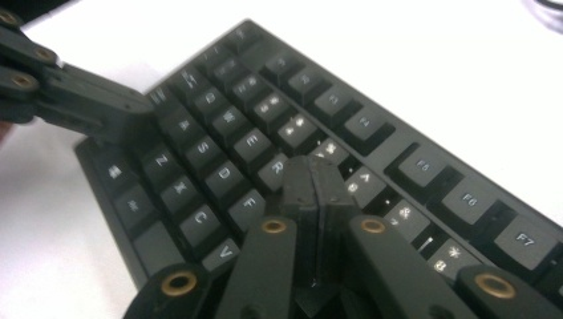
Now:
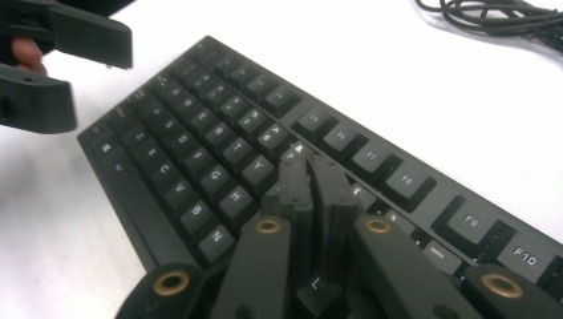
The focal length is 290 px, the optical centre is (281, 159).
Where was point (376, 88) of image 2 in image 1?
[483, 114]
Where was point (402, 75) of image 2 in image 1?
[520, 98]
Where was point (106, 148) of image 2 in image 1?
[115, 172]
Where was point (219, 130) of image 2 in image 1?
[279, 167]
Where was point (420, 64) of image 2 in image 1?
[543, 85]
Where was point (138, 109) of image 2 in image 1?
[158, 118]
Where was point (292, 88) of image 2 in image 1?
[380, 111]
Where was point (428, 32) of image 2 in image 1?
[549, 38]
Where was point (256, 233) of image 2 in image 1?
on the gripper
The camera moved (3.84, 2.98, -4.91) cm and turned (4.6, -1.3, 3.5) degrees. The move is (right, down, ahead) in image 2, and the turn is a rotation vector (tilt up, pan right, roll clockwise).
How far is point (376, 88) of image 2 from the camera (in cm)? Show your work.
In image 1: (483, 114)
Lens distortion: small
Corrected for the turn = (483, 114) rotated by (-4.6, 1.3, -3.5) degrees = (488, 125)
Parallax in x = 488 - 376 = 112 px
Pixels from centre = 488 - 281 = 207 px
Depth = (focal length · move right - pixels from centre · move ahead) / parallax = (290 · 3.84 - 207 · (-4.91)) / 112 = (1113.6 - (-1016.37)) / 112 = 2129.97 / 112 = 19.0 cm
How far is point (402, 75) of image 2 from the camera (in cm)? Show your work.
In image 1: (520, 98)
Lens distortion: small
Corrected for the turn = (520, 98) rotated by (-4.6, 1.3, -3.5) degrees = (524, 106)
Parallax in x = 524 - 402 = 122 px
Pixels from centre = 524 - 281 = 243 px
Depth = (focal length · move right - pixels from centre · move ahead) / parallax = (290 · 3.84 - 243 · (-4.91)) / 122 = (1113.6 - (-1193.13)) / 122 = 2306.73 / 122 = 18.9 cm
